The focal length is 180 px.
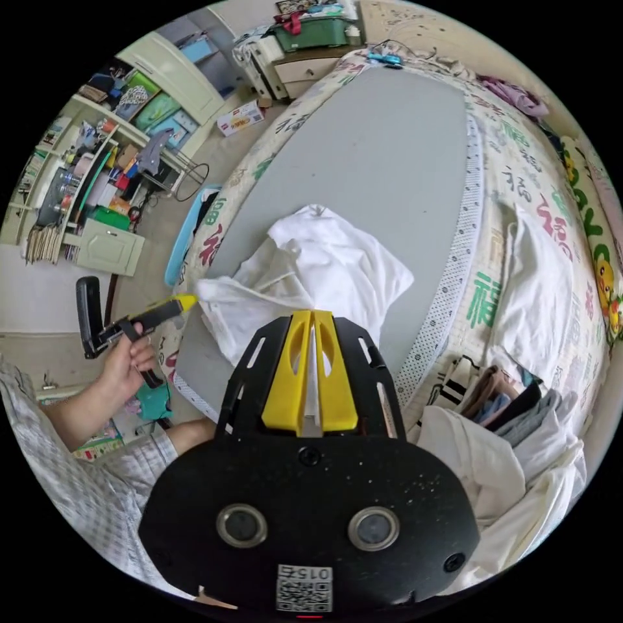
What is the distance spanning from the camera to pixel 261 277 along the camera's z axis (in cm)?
29.8

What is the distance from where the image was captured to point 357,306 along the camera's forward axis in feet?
0.82

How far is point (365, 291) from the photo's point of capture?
0.25 metres

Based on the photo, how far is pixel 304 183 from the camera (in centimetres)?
30.4

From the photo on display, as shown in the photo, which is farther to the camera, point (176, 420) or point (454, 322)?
point (176, 420)

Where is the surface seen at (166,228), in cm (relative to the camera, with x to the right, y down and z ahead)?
(-115.0, -68.7, 109.1)

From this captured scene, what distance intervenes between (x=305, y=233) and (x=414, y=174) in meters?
0.26

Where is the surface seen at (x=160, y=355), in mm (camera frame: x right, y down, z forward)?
(-391, 107, 375)

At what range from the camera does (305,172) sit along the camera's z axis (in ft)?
1.00

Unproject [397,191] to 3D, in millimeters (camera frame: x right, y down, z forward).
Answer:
(159, -223, 266)

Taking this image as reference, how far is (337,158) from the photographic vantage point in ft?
0.97

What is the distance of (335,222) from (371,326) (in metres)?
0.17

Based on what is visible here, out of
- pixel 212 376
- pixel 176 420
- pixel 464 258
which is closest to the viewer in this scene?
pixel 464 258

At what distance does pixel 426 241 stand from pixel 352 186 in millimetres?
164

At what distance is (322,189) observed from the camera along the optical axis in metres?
0.29

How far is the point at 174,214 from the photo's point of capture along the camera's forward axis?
1.07 metres

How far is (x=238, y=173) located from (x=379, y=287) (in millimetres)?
459

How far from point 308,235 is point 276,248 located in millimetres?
63

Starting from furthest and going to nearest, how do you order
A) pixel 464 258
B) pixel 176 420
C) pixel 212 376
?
pixel 176 420 > pixel 212 376 > pixel 464 258

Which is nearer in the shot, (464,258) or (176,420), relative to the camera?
(464,258)

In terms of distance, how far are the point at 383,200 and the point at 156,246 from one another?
5.485 ft

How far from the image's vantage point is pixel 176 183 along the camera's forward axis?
1058mm
